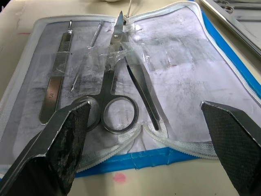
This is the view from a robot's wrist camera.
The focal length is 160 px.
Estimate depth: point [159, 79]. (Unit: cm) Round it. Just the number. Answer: 11
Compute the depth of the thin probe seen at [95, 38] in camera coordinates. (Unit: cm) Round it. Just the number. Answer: 14
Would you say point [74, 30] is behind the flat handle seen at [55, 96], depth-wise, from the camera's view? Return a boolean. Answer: true
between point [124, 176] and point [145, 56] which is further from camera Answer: point [145, 56]
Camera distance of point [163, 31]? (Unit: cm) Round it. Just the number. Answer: 15
